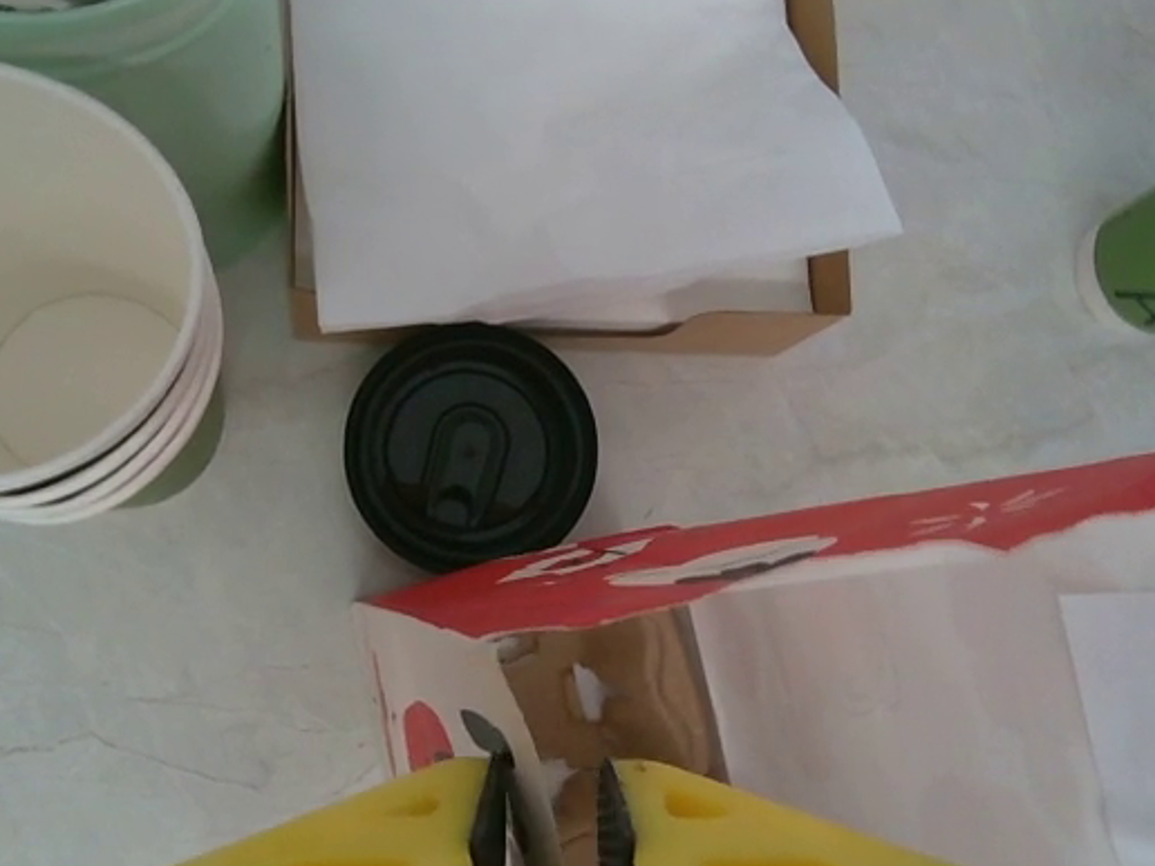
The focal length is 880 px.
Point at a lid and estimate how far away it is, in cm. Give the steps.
Position in the image: (473, 441)
Endpoints: (347, 471), (591, 413)
Size in pixels = sqrt((591 - 347)**2 + (471 - 413)**2) = 251 px
Physical size ~ 9.0 cm
Distance from the camera = focal length * physical size / size in pixels = 880 * 9.0 / 251 = 31.6 cm
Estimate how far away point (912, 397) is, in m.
0.400
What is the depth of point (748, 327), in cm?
34.0
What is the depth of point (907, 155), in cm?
41.8
